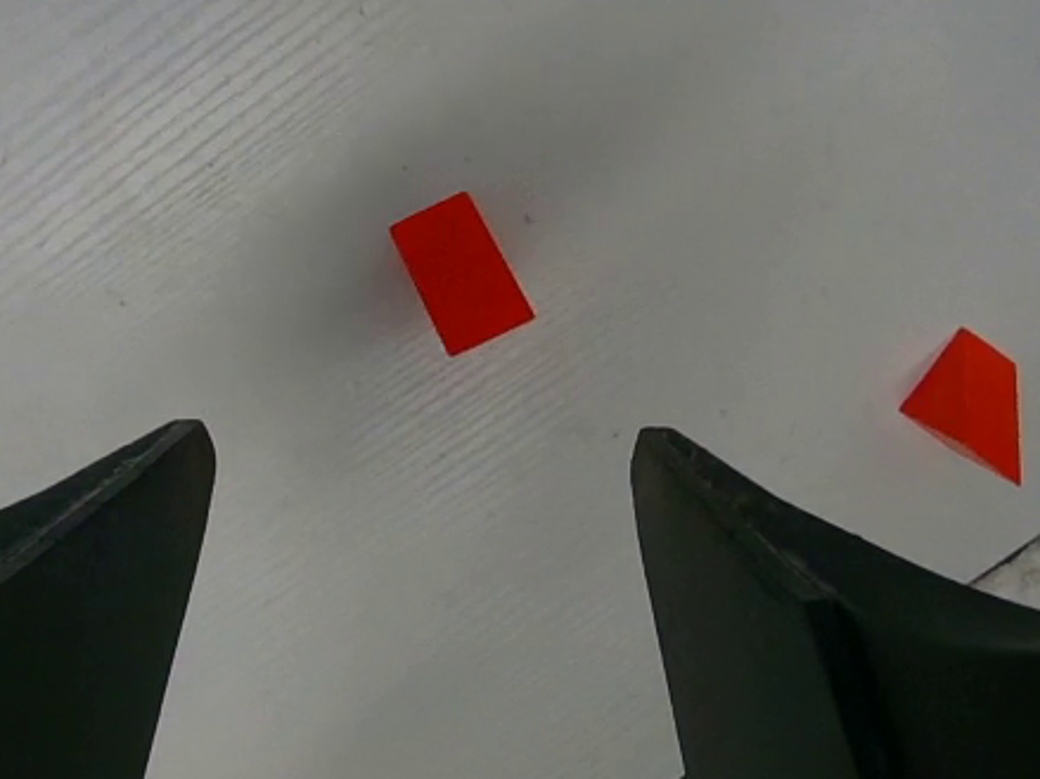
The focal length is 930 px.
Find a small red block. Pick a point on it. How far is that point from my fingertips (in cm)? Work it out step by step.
Where the fingertips would meet: at (421, 444), depth ≈ 14.9 cm
Small red block: at (460, 275), depth ≈ 25.2 cm
Ahead = object depth - fingertip depth = 25.2 - 14.9 = 10.3 cm
Right of the fingertips ≈ 0.7 cm
Down from the fingertips ≈ -3.4 cm
Straight-line distance = sqrt(ahead^2 + right^2 + down^2) = sqrt(10.3^2 + 0.7^2 + (-3.4)^2) = 10.9 cm
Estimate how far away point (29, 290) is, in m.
0.258
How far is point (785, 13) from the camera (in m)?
0.266
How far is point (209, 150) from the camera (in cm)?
25.6
